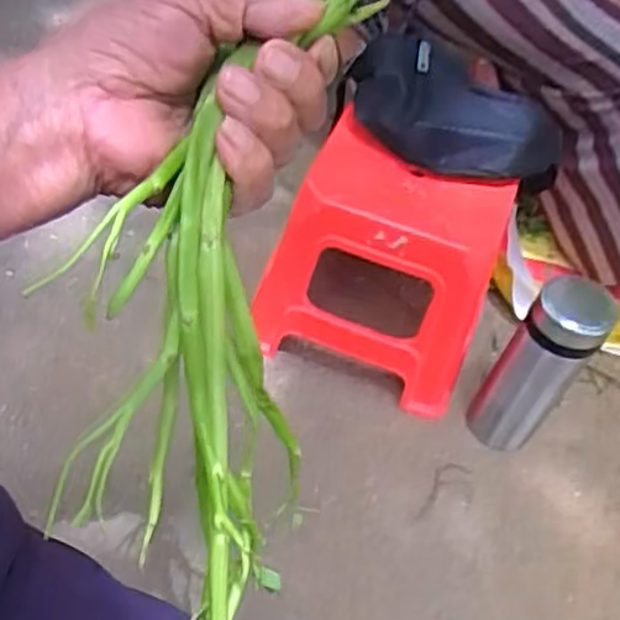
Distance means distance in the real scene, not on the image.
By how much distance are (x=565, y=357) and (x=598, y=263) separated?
360 mm

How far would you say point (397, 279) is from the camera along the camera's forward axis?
45.98 inches

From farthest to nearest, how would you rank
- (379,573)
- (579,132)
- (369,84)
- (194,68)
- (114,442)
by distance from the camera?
(579,132)
(369,84)
(379,573)
(194,68)
(114,442)

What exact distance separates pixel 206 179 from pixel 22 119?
0.077 m

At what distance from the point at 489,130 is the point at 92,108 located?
0.720 m

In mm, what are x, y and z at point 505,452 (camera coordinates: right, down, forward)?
(240, 181, 1036)

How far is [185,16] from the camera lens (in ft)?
1.055

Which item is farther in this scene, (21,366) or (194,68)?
(21,366)

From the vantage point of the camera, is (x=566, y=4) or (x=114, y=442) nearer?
(x=114, y=442)

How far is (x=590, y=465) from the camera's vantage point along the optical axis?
1.059m

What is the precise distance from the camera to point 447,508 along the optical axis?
3.163 ft

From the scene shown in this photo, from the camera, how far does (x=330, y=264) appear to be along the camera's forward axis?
1.140 m

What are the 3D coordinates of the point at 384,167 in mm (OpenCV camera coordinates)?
(81, -160, 971)

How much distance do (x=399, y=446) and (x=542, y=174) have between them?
0.359 meters

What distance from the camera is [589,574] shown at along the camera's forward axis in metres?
0.939

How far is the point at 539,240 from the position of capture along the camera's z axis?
1328 millimetres

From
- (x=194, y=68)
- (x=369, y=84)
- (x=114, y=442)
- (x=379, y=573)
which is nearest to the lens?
(x=114, y=442)

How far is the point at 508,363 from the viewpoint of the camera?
987 mm

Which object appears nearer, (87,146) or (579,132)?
(87,146)

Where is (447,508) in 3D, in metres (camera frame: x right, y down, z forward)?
(0.160, 0.236, 0.964)

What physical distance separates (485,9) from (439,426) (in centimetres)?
51.5

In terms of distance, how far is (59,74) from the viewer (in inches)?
12.24

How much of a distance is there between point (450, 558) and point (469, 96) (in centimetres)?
51.9
